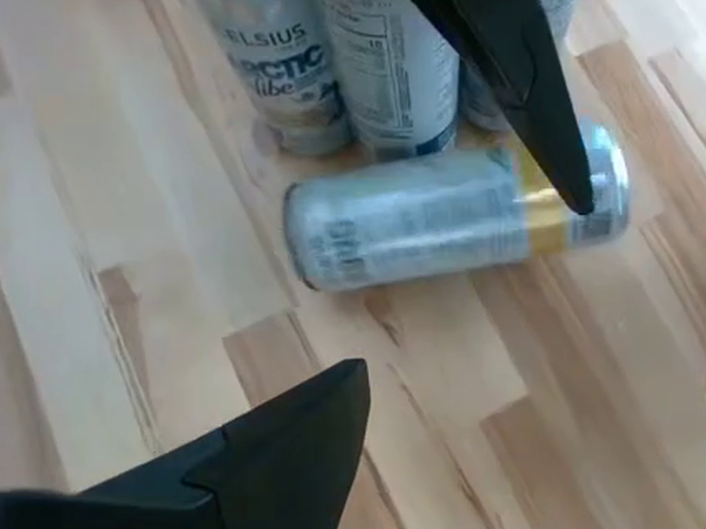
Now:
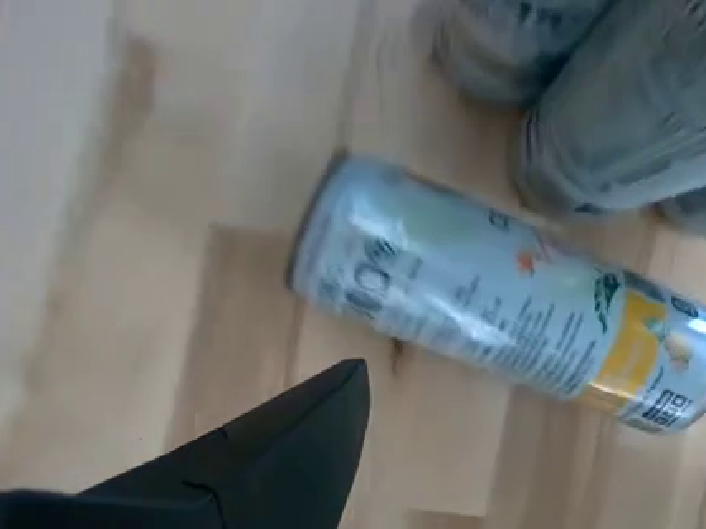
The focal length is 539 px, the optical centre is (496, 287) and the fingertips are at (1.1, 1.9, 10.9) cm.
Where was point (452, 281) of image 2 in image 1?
[396, 220]
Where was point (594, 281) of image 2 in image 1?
[485, 155]
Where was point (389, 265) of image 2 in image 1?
[350, 235]
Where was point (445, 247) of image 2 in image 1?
[379, 196]
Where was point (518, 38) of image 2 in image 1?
[304, 89]
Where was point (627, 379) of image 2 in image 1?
[552, 207]
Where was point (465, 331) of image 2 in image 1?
[426, 245]
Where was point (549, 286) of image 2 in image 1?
[462, 176]
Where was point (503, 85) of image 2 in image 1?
[327, 126]
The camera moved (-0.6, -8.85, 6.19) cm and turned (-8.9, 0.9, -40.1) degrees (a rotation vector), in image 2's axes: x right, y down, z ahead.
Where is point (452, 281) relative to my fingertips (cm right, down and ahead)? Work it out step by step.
Same point in image 1: (396, 220)
Lens distortion: small
Corrected for the turn = (396, 220) rotated by (8.9, -0.9, 40.1) degrees = (482, 85)
Shift in y = 85 - 281 = -196 px
Pixels from centre = 85 - 287 = -202 px
Depth = (focal length * move down - pixels from centre * move ahead) / shift = (539 * (-8.85) - (-202) * 6.19) / (-196) = (-4770.15 - (-1250.38)) / (-196) = -3519.77 / (-196) = 18.0 cm
Right of the camera = (x - centre x) * depth / focal length = (452 - 496) * 18.0 / 539 = -1.5 cm
Down from the camera = (y - centre y) * depth / focal length = (281 - 287) * 18.0 / 539 = -0.2 cm
From the fingertips = (right, down, depth) - fingertips = (-1.5, -0.2, 18.0) - (1.1, 1.9, 10.9) = (-2.6, -2.1, 7.1) cm
Between the fingers? no
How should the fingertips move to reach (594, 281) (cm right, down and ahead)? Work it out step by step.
Same point in image 1: (485, 155)
Lens distortion: small
Corrected for the turn = (485, 155) rotated by (8.9, -0.9, 40.1) degrees = (597, 92)
Shift in y = 92 - 281 = -189 px
Pixels from centre = 92 - 287 = -195 px
Depth = (focal length * move down - pixels from centre * move ahead) / shift = (539 * (-8.85) - (-195) * 6.19) / (-189) = (-4770.15 - (-1207.05)) / (-189) = -3563.1 / (-189) = 18.9 cm
Right of the camera = (x - centre x) * depth / focal length = (594 - 496) * 18.9 / 539 = 3.4 cm
Down from the camera = (y - centre y) * depth / focal length = (281 - 287) * 18.9 / 539 = -0.2 cm
From the fingertips = (right, down, depth) - fingertips = (3.4, -0.2, 18.9) - (1.1, 1.9, 10.9) = (2.3, -2.1, 8.0) cm
Between the fingers? no
